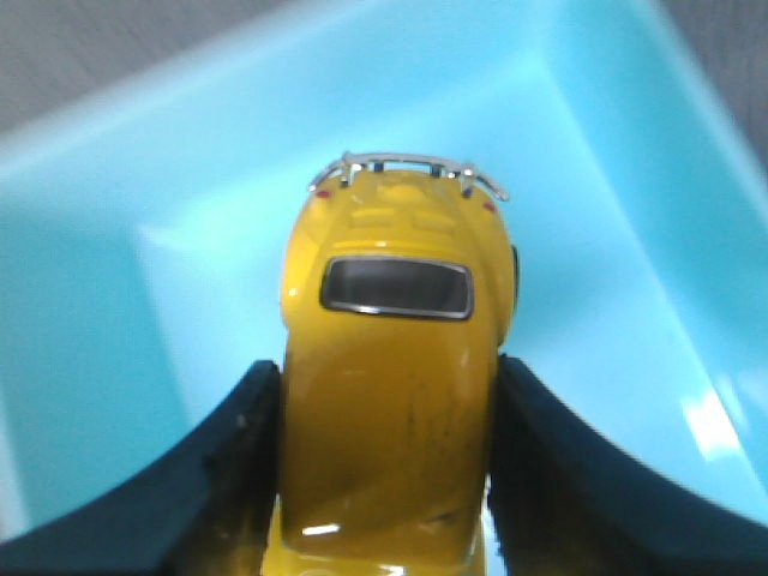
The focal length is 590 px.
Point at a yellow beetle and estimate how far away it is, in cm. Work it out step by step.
Location: (391, 361)
Endpoints: (284, 361), (496, 375)
Span in the image = √((496 - 284)² + (375 - 361)²) = 212 px
True span ≈ 3.7 cm
Distance from the camera = focal length · true span / span in the image = 590 · 3.7 / 212 = 10.3 cm
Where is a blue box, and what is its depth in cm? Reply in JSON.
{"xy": [637, 239], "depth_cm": 25.0}
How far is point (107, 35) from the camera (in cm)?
30.6
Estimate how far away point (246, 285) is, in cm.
27.8
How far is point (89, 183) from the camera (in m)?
0.241
